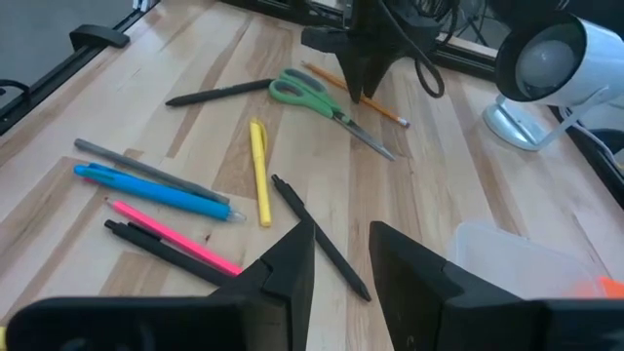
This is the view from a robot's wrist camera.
the yellow pen located at (256, 127) L/R of the fingertips: left
horizontal and vertical end effector correction for the yellow pencil located at (315, 68): 0.008 metres left / 0.042 metres up
the grey pen located at (88, 146) sideways distance from gripper: 0.215 metres left
Cam-frame TCP up/down to face the pink pen located at (187, 245): down
the black pen located at (285, 189) fingertip range: 0.200 metres
axial distance tip to the yellow pencil located at (315, 68): 0.412 metres
